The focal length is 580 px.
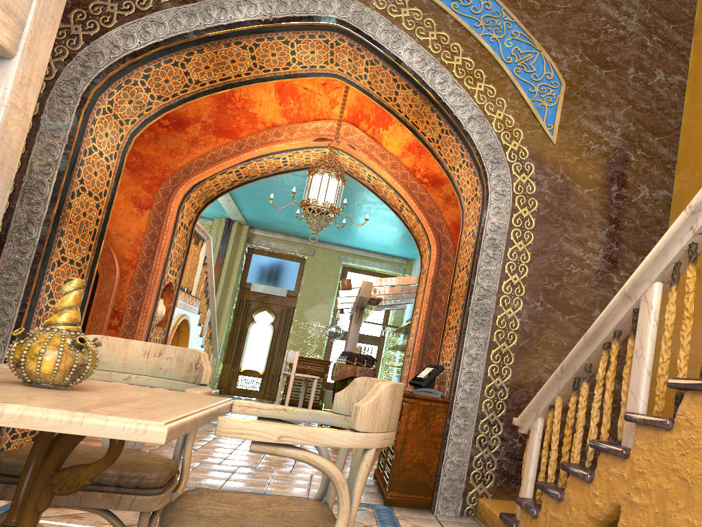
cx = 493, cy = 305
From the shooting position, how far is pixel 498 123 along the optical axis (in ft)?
19.4

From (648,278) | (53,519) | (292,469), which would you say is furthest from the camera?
(292,469)

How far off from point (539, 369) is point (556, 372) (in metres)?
1.62

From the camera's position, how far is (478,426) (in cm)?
559

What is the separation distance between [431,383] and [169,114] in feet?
18.3

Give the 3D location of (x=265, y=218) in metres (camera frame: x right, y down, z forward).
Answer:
(-5.58, -2.13, 14.30)

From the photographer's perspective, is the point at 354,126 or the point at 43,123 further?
the point at 354,126

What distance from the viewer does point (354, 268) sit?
16.4 metres

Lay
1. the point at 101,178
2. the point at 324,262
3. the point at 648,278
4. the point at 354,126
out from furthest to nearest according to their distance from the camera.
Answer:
the point at 324,262
the point at 354,126
the point at 101,178
the point at 648,278

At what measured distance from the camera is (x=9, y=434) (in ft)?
15.9

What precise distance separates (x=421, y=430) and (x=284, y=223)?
10.6m

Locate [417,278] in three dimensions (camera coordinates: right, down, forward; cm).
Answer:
(-128, -47, 1005)

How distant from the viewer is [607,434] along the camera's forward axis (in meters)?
3.56

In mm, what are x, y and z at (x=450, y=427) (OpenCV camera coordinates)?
(-362, 1130, 5423)

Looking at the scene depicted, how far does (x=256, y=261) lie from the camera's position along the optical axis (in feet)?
51.6

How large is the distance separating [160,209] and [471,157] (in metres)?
4.71

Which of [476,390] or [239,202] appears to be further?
[239,202]

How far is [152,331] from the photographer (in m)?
8.04

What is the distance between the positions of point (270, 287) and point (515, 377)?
38.5 ft

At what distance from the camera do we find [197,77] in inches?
230

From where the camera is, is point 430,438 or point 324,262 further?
point 324,262

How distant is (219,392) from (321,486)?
14.4m

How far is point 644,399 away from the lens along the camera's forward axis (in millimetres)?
3174
